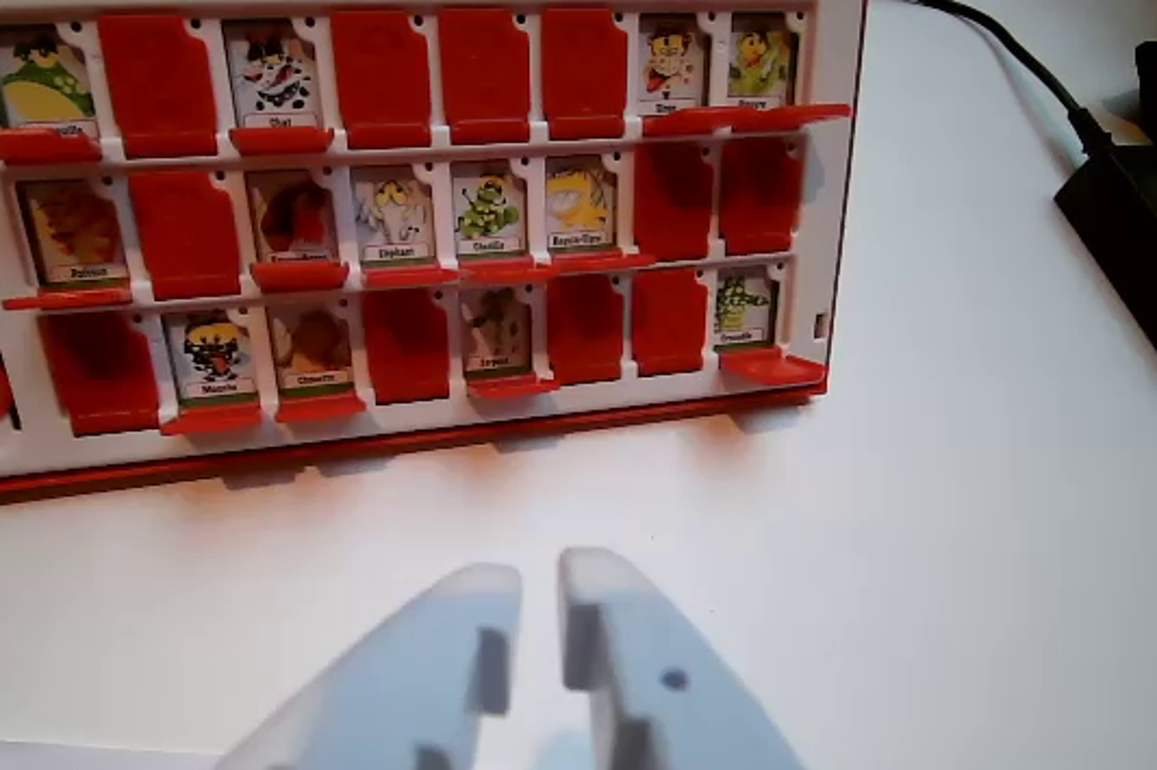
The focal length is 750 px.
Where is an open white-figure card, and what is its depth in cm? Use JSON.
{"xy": [396, 215], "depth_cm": 24.2}
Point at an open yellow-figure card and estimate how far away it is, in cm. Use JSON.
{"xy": [580, 204], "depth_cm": 25.2}
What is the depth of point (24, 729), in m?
0.215
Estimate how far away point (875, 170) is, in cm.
36.0
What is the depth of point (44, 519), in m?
0.244
